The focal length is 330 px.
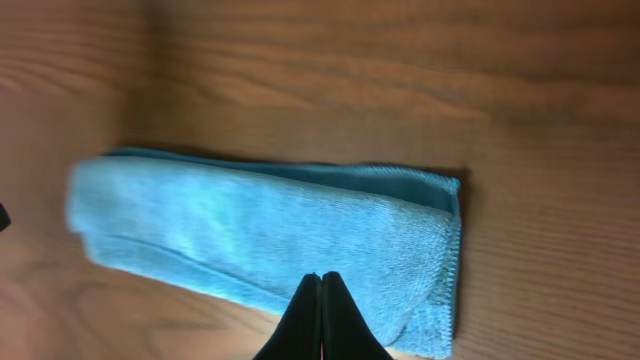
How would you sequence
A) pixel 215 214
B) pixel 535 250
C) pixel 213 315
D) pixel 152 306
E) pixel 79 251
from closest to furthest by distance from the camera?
pixel 535 250 → pixel 215 214 → pixel 213 315 → pixel 152 306 → pixel 79 251

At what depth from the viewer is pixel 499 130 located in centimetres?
17.7

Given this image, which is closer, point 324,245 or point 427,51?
point 427,51

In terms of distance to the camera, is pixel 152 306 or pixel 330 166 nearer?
pixel 330 166

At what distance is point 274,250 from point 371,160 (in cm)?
9.2

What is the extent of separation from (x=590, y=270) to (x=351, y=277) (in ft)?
0.414

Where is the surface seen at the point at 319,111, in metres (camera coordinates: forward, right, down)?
(0.218, 0.002, -0.045)

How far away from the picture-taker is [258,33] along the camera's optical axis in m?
0.231

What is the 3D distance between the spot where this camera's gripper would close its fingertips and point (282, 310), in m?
0.151

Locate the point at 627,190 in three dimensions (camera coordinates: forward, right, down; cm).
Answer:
(15.8, 15.2, 0.6)

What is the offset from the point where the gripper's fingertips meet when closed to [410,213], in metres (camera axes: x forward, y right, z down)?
(0.085, 0.052, -0.016)

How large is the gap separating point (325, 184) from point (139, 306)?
0.227m

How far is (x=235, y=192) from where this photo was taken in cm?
23.5

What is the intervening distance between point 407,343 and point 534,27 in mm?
189

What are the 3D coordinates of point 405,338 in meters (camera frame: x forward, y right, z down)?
(0.194, 0.053, 0.096)

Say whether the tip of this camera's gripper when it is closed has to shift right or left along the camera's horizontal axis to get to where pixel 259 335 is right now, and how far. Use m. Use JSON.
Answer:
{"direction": "left", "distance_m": 0.045}

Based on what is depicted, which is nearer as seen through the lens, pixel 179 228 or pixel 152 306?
pixel 179 228

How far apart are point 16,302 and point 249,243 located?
0.369 metres

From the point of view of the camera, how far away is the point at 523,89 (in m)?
0.171

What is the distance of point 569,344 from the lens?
6.77 inches

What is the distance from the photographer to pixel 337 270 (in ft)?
0.682

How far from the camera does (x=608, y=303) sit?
6.45 inches

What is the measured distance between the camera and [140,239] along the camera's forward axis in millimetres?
280

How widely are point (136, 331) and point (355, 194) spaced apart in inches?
10.44

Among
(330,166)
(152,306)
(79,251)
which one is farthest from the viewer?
(79,251)

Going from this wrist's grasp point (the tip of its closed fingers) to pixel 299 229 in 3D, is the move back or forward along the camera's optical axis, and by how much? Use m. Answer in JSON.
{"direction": "forward", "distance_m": 0.121}

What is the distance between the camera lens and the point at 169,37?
0.867 feet
